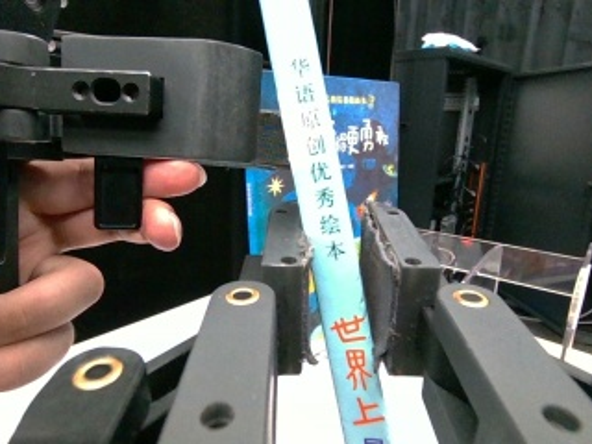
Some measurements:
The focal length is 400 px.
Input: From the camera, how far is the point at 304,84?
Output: 0.3 ft
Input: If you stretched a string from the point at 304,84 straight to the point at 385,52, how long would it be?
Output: 4.7 ft
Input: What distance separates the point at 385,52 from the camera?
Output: 4.5 ft
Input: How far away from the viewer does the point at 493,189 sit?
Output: 6.3 ft
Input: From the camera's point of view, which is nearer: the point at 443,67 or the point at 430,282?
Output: the point at 430,282
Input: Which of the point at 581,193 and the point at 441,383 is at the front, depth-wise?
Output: the point at 441,383
